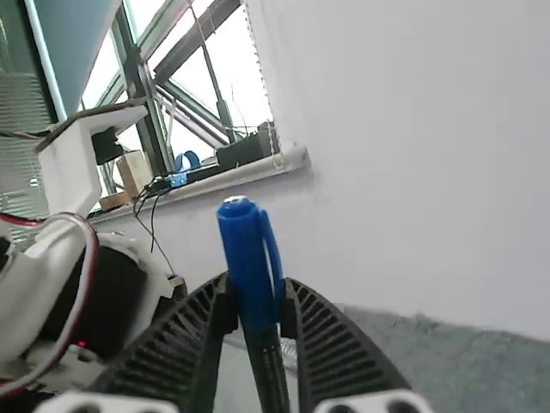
- what is distance of the blue-capped pen at (249, 267) to the camera
[cm] Number only.
= 11.9
- I want the one farther from the camera, the point at (422, 347) or the point at (352, 196).
= point at (352, 196)
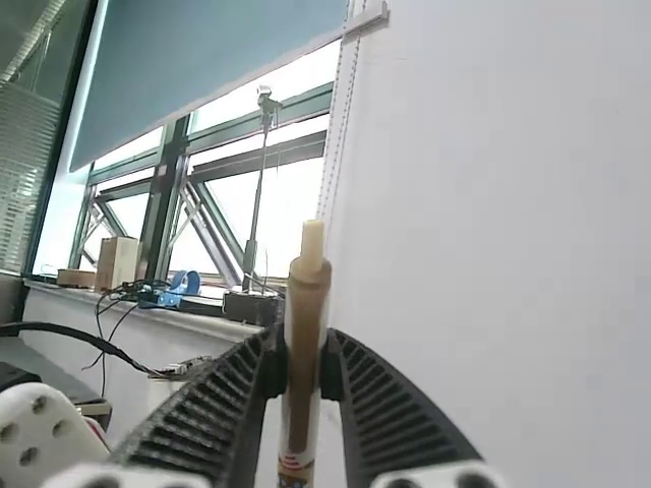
- what is distance of the pen at (308, 295) to the camera
[cm] Number only.
= 11.3
- I want the one farther from the camera, the point at (569, 222) or the point at (409, 196).
= point at (409, 196)
